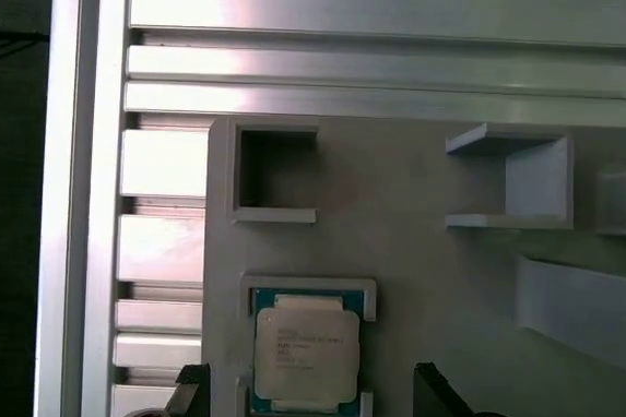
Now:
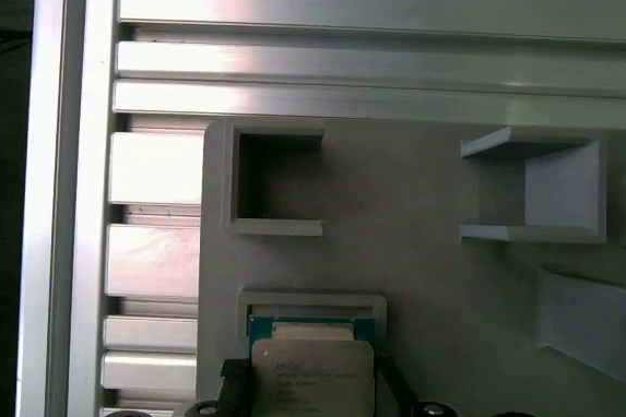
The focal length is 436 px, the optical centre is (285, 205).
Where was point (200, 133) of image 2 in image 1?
[205, 130]
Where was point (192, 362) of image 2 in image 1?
[198, 343]
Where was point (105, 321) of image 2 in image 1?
[117, 305]
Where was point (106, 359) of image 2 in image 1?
[118, 340]
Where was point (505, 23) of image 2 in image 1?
[487, 28]
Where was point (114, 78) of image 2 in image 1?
[125, 79]
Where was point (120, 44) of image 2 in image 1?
[131, 48]
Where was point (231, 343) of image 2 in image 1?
[232, 324]
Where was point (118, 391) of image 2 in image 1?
[129, 369]
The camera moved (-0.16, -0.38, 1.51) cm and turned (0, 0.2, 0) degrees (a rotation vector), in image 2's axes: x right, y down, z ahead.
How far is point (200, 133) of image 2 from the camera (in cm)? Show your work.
In image 1: (205, 130)
Lens distortion: small
With the camera's turn undone = (205, 130) rotated by (0, -0.2, 0) degrees = (203, 130)
Shift in x = 203 - 200 = 3 px, too small to triangulate
Estimated depth: about 19.0 cm
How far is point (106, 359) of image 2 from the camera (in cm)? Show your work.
In image 1: (118, 340)
Lens distortion: small
With the camera's turn undone = (118, 340) rotated by (0, -0.2, 0) degrees = (116, 340)
Shift in y = 340 - 359 = -19 px
Pixels from centre = 340 - 205 = 135 px
Depth = (focal length * move down - pixels from centre * move ahead) / shift = (436 * (-0.38) - 135 * 1.51) / (-19) = (-165.68 - 203.85) / (-19) = -369.53 / (-19) = 19.4 cm
